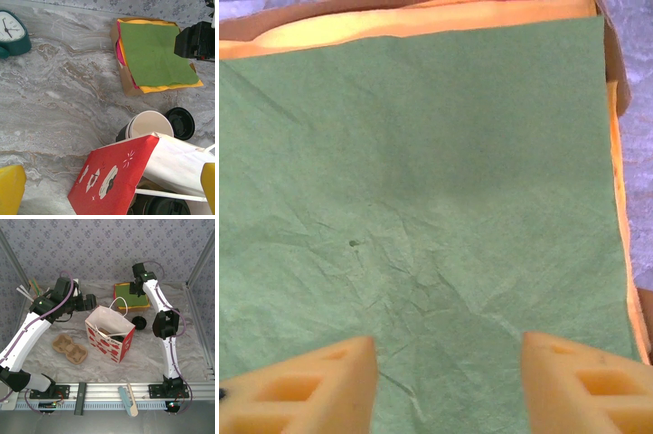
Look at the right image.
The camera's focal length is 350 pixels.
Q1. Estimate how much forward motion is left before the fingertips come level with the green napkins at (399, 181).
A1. Looks like 3.1 in.

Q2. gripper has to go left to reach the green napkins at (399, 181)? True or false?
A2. True.

